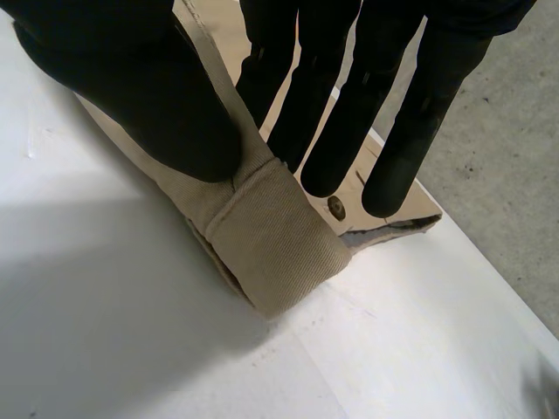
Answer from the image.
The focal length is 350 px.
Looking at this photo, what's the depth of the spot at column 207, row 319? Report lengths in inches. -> The spot at column 207, row 319 appears at a camera distance of 5.2 in.
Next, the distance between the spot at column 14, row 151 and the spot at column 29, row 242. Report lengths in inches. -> In the real scene, the spot at column 14, row 151 and the spot at column 29, row 242 are separated by 1.6 in, point to point.
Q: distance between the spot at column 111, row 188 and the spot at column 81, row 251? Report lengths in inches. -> The Euclidean distance from the spot at column 111, row 188 to the spot at column 81, row 251 measures 1.4 in.
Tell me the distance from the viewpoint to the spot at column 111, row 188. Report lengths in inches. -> Relative to the camera, the spot at column 111, row 188 sits at a depth of 5.7 in.
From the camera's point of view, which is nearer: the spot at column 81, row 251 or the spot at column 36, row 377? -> Comparing the spot at column 81, row 251 with the spot at column 36, row 377, the nearer to the camera is the spot at column 36, row 377.
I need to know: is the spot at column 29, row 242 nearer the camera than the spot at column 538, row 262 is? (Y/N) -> Y
